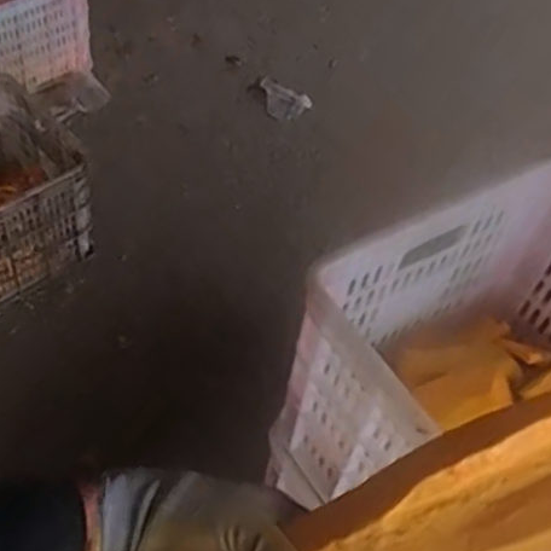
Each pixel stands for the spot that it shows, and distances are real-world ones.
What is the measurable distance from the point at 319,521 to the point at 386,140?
1.68 m

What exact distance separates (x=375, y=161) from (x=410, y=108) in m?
0.18

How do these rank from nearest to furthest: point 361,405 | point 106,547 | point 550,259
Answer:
point 106,547 → point 361,405 → point 550,259

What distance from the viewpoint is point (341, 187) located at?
79.43 inches

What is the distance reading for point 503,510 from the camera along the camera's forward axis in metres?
0.47

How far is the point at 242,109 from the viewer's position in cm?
208.1

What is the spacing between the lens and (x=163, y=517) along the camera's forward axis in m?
0.45

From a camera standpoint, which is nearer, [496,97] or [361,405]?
[361,405]

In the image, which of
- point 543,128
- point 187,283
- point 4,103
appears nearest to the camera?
point 4,103

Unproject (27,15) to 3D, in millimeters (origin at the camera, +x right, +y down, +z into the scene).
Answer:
(-577, -602, 1872)

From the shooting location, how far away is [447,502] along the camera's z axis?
1.553 feet

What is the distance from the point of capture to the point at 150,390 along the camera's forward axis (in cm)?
188.8

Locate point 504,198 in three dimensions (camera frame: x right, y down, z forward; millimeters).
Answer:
(228, -75, 845)

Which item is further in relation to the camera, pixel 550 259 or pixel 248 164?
pixel 248 164

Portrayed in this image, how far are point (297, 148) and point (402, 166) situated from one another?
26.5cm

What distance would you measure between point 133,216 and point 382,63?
0.82 m

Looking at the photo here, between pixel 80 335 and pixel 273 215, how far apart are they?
0.54m

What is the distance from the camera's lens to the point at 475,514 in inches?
18.64

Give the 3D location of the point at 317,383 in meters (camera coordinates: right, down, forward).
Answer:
(0.041, 0.107, 0.793)

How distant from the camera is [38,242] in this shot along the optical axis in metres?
1.55

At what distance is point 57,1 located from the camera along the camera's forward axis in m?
1.91

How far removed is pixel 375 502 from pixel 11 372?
4.495ft

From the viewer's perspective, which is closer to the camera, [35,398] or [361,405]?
[361,405]
